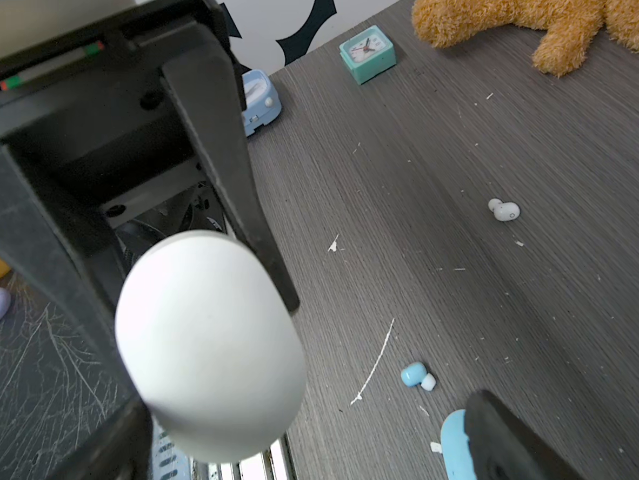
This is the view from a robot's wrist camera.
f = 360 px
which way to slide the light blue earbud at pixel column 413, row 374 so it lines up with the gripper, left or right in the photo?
left
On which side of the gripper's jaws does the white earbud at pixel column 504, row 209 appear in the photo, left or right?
right
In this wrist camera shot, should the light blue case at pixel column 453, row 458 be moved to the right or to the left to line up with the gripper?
left
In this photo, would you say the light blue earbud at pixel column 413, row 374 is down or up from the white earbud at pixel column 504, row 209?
down
